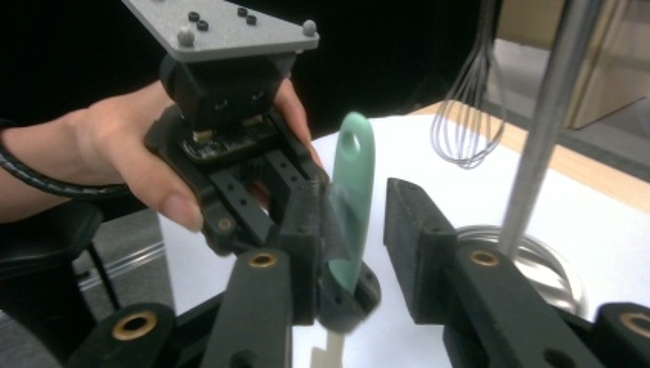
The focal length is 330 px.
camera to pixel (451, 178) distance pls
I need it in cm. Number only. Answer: 45.9
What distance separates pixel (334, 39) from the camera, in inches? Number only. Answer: 34.7
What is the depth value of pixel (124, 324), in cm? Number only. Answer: 5.7
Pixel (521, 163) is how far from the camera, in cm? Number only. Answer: 24.9
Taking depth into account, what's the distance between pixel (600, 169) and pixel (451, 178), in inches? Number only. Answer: 8.5
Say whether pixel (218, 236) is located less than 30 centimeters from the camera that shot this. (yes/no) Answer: Yes
